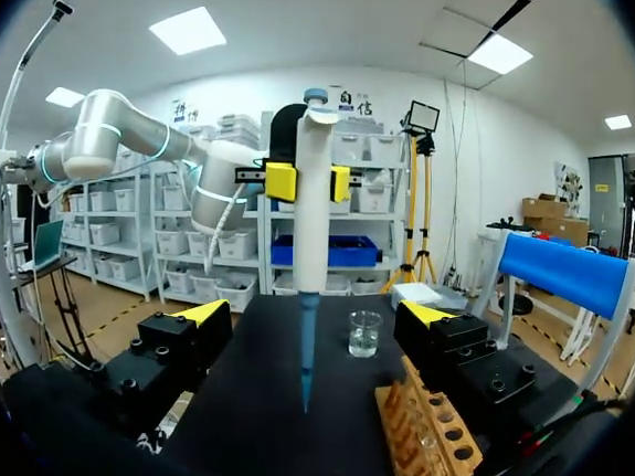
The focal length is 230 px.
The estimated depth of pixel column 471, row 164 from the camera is 2.3 m.
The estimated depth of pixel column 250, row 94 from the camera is 2.2 m.
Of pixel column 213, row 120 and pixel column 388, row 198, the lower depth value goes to pixel column 388, row 198.
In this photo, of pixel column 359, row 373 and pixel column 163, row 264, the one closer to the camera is pixel column 359, row 373.
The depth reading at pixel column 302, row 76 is 2.1 m.
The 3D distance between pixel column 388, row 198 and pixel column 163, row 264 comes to 2.3 m.
